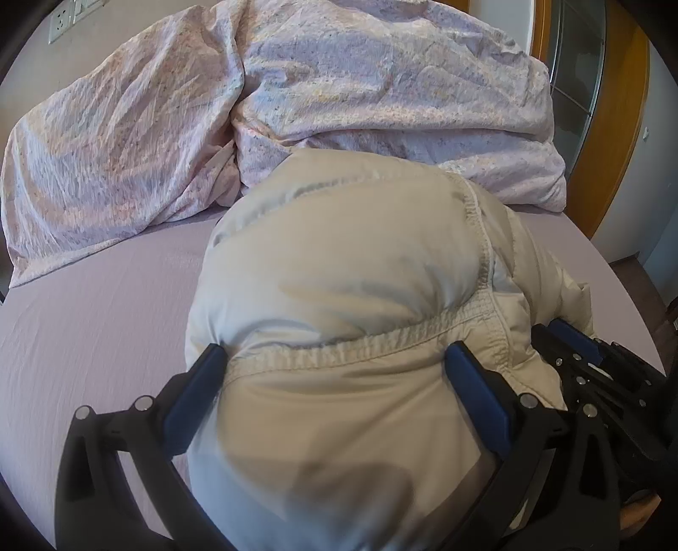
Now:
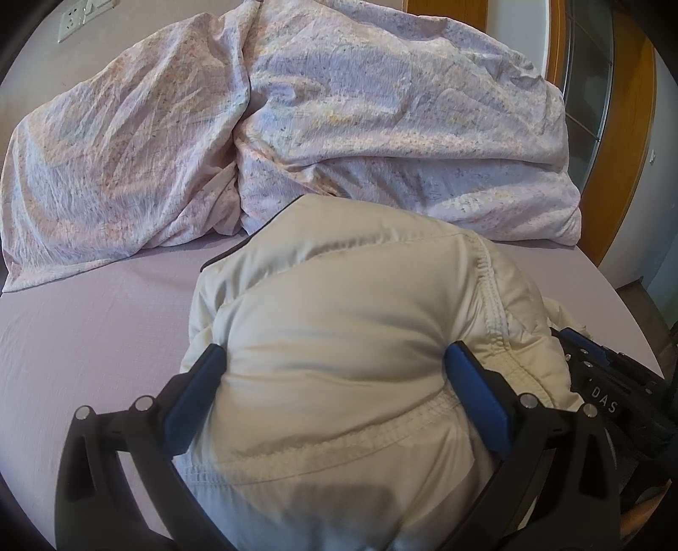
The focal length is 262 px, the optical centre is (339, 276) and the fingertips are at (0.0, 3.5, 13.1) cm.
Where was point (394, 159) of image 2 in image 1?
[379, 131]
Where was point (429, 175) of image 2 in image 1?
[412, 144]
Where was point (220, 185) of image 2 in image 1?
[221, 162]
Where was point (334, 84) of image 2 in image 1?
[322, 66]
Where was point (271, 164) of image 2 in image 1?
[267, 139]
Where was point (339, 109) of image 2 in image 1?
[327, 88]
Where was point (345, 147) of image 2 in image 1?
[334, 122]
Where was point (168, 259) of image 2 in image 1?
[174, 232]
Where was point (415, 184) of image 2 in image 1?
[399, 153]
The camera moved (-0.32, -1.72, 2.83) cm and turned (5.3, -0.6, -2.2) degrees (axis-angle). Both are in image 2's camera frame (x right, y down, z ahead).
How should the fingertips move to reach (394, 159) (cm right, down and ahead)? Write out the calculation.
Same point in image 1: (379, 131)
Lens distortion: too large to triangulate
Depth by eye ≈ 26.5 cm
Right of the camera ≈ 6.1 cm
Down from the camera ≈ -13.0 cm
From the fingertips = (right, down, depth) − fingertips = (6.1, -13.0, 26.5) − (0.0, 3.5, 13.1) = (6.1, -16.5, 13.4) cm
Would closing now pinch that exact spot? no
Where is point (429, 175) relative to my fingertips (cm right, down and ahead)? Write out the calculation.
Same point in image 1: (412, 144)
Lens distortion: too large to triangulate
Depth by eye ≈ 28.5 cm
Right of the camera ≈ 10.8 cm
Down from the camera ≈ -12.2 cm
From the fingertips = (right, down, depth) − fingertips = (10.8, -12.2, 28.5) − (0.0, 3.5, 13.1) = (10.8, -15.7, 15.4) cm
Would closing now pinch that exact spot? no
